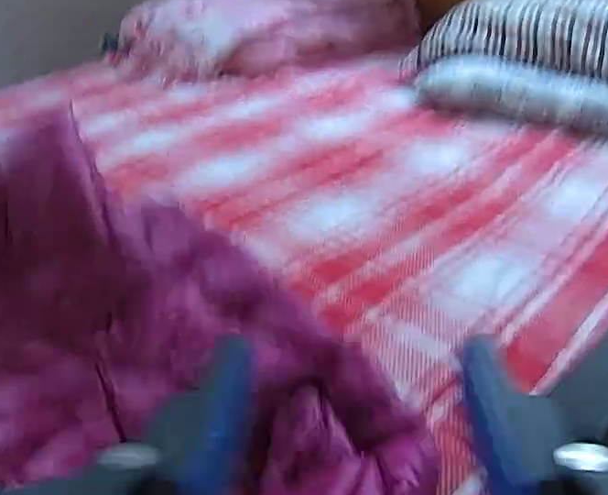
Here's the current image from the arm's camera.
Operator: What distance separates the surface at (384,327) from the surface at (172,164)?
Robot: 368 mm
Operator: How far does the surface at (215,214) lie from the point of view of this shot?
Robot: 509 mm
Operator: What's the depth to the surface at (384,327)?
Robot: 351 mm
